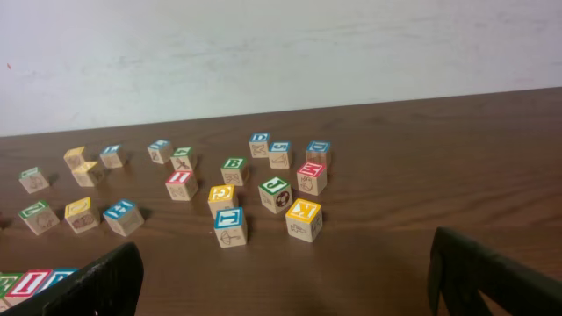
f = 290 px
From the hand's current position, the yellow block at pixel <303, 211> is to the right.
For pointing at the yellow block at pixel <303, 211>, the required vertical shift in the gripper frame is down.
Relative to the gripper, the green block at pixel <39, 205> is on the left.
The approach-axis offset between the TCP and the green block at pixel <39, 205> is 24.9 cm.
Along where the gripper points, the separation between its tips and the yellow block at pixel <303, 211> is 18.3 cm.
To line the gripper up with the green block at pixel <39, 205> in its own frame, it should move 32.8 cm left and 15.0 cm down.
